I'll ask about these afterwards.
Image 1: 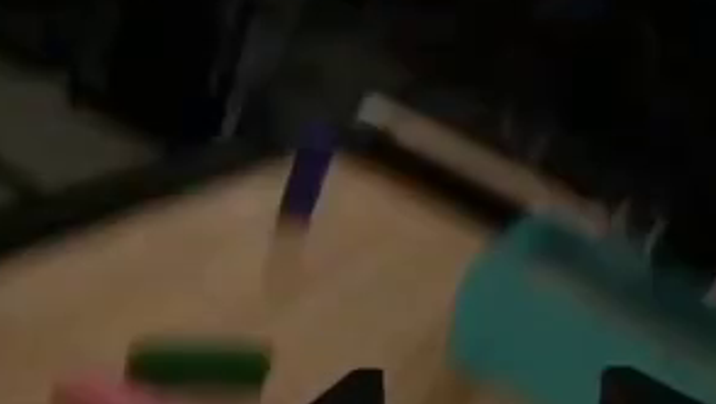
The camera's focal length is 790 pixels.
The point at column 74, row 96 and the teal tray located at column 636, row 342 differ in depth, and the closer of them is the teal tray located at column 636, row 342.
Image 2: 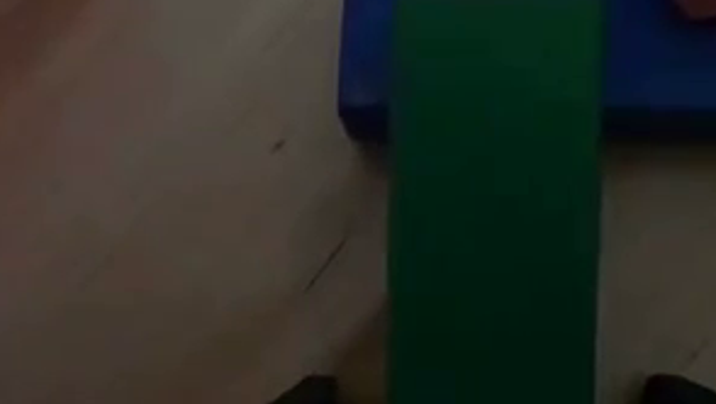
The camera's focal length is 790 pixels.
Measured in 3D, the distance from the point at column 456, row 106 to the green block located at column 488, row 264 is 1.9 cm.
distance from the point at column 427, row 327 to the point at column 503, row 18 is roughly 3.7 cm
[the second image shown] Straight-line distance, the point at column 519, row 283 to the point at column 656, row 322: 3.3 cm.
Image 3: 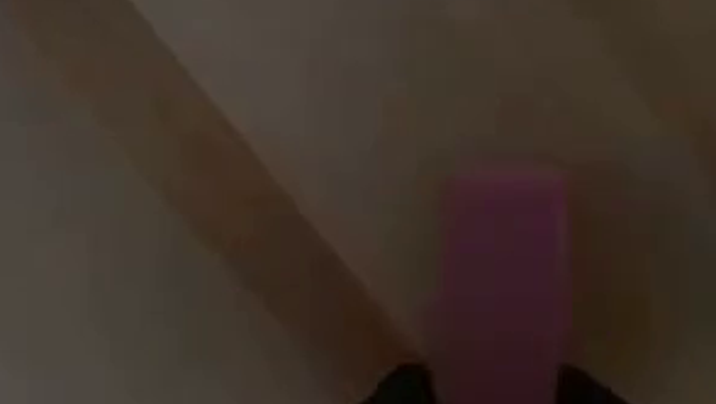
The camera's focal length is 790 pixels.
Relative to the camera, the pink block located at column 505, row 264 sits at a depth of 9.3 cm.
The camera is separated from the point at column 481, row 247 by 9.5 cm.
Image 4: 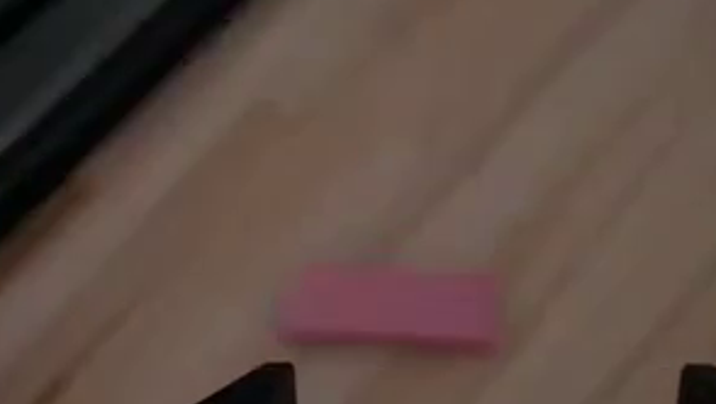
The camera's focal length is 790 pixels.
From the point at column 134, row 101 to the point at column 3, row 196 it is 6.7 cm.
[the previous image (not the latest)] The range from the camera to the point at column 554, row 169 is 11.0 cm.
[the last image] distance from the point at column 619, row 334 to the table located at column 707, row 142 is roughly 8.5 cm
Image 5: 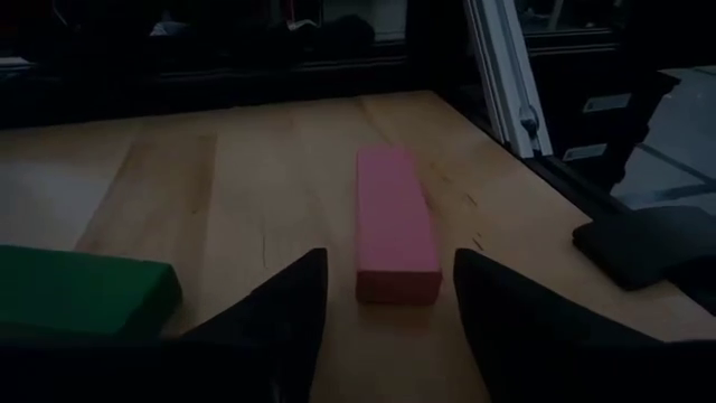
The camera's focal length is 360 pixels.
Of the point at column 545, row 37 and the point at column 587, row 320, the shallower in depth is the point at column 587, row 320.
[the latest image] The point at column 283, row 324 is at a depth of 6.5 cm.
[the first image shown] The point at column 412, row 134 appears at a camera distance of 87.1 cm.
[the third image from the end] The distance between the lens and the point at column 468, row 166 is 11.2 cm.
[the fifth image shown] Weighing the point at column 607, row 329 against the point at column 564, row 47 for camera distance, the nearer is the point at column 607, row 329.
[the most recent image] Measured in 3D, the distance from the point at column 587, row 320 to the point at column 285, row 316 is 5.4 cm.
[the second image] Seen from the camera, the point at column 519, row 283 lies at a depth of 8.9 cm.
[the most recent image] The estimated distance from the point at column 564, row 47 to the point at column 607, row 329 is 28.2 cm.
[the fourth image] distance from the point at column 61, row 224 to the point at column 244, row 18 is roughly 12.1 cm
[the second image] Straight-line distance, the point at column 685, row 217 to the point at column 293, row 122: 6.0 cm.
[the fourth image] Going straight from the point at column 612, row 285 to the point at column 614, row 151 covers 5.5 cm.
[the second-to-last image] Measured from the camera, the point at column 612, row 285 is 28.1 cm away.
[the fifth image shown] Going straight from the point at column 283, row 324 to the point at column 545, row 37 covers 30.0 cm.
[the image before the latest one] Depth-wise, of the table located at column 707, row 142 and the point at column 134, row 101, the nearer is the table located at column 707, row 142.
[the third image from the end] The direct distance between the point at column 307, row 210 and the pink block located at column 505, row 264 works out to 3.5 cm.
